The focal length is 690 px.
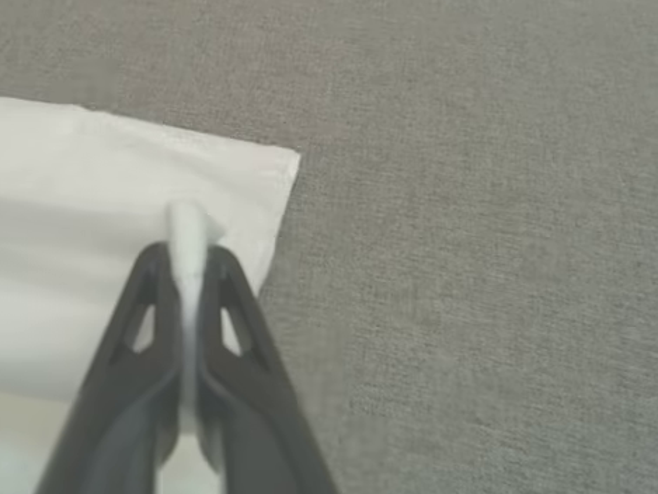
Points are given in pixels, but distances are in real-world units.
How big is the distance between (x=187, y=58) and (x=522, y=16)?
0.164 m

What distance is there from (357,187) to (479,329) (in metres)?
0.068

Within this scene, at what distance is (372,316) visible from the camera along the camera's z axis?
24.3 centimetres

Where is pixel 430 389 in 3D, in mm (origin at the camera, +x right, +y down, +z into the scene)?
(30, 44, 232)

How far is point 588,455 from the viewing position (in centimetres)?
22.8

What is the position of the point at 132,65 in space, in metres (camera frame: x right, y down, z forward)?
(-0.087, -0.082, 0.299)

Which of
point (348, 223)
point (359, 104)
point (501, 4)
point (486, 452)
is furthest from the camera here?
point (501, 4)

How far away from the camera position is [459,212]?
10.73 inches

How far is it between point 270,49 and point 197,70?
36 mm

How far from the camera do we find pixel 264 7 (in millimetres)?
337

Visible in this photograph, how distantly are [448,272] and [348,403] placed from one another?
2.43 inches

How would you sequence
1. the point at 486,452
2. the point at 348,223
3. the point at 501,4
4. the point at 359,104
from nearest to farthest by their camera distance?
the point at 486,452, the point at 348,223, the point at 359,104, the point at 501,4

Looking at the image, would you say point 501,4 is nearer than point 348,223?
No

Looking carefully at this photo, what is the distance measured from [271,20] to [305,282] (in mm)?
148

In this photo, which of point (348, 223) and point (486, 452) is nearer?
point (486, 452)

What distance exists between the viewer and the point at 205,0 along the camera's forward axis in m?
0.334

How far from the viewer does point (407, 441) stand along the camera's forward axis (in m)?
0.221

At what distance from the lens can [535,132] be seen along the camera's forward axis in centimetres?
30.2

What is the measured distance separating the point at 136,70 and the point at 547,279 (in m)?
0.184

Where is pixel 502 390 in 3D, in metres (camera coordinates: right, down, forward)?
(0.052, 0.044, 0.235)

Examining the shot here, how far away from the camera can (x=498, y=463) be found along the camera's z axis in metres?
0.222

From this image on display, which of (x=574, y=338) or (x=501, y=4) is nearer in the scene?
(x=574, y=338)

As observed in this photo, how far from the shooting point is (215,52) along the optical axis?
1.019ft
